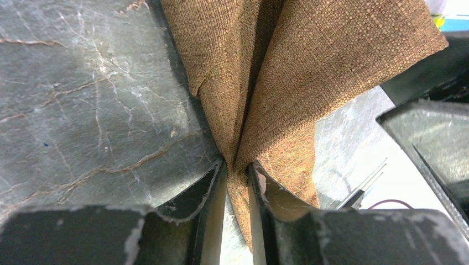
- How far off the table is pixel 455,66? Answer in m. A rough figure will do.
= 0.09
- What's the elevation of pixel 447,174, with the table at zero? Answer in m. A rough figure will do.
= 0.10
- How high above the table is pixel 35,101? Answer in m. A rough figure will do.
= 0.00
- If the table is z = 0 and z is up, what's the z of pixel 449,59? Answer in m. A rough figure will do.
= 0.08
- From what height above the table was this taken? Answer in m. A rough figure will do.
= 0.10
